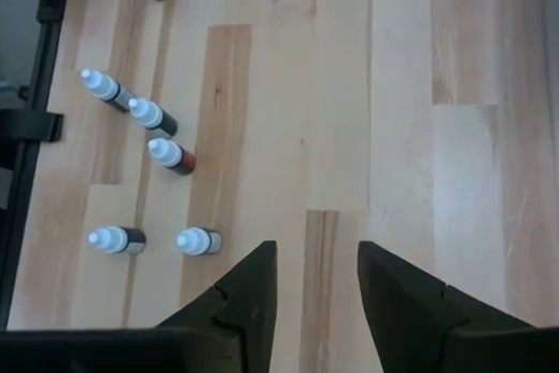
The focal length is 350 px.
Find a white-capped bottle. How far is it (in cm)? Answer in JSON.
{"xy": [114, 239], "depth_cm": 23.3}
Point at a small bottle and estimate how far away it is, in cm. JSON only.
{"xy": [198, 240], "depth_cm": 22.1}
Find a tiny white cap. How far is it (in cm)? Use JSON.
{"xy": [165, 149], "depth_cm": 23.3}
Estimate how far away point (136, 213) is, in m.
0.273
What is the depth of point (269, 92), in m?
0.273
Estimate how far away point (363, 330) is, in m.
0.232
